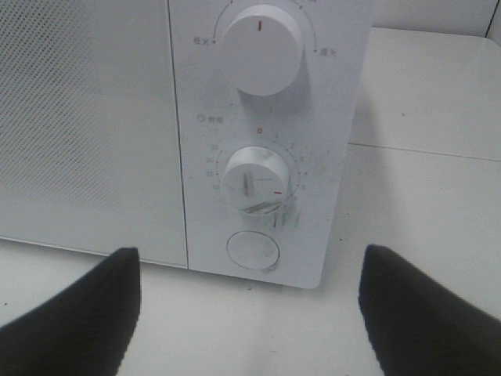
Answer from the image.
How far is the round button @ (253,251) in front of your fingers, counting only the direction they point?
about 12.3cm
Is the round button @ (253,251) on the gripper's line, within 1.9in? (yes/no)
no
